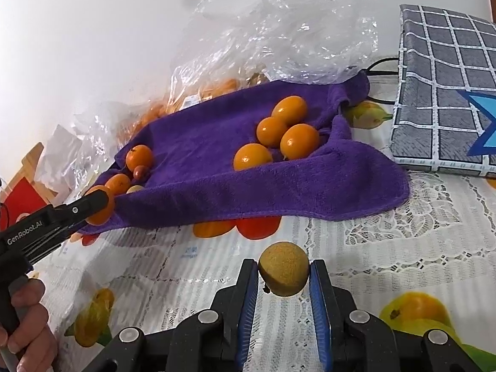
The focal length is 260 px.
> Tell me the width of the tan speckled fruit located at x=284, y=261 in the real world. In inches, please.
0.9 inches
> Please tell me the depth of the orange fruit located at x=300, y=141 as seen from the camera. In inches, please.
8.5 inches
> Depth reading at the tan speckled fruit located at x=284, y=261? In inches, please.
4.3 inches
